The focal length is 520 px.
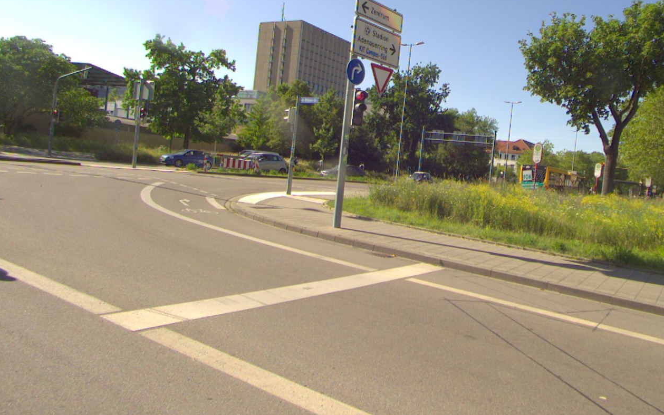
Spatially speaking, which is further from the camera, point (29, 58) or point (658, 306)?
point (29, 58)

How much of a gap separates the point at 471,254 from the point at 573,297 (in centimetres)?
266

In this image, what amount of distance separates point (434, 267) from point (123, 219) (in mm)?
6260

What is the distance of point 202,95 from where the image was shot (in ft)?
170

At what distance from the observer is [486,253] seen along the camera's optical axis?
1064 centimetres

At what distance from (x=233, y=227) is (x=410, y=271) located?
4.55 m

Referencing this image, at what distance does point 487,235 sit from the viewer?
40.5 feet

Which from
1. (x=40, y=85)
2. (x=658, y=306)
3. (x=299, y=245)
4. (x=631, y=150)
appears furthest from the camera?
(x=631, y=150)

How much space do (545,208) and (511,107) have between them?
59.4m

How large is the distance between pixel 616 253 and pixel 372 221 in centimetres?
615

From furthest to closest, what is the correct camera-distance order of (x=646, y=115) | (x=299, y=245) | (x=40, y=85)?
(x=646, y=115), (x=40, y=85), (x=299, y=245)

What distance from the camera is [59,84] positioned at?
41.0 m

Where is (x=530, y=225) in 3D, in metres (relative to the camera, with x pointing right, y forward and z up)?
(5.18, 13.11, -0.47)

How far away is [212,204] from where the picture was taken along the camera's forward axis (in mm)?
15637

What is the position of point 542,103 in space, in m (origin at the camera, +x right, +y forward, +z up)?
(11.51, 27.06, 5.49)

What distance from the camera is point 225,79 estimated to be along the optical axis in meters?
56.2

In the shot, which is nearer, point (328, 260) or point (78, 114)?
point (328, 260)

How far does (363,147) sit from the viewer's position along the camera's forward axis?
79546 millimetres

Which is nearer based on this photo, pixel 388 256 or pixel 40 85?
pixel 388 256

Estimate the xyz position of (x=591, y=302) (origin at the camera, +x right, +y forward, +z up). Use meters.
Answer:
(3.99, 7.66, -1.42)

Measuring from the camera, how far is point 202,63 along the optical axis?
190 ft

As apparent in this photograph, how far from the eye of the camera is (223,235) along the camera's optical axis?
10.4 meters

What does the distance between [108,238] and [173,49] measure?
158 ft
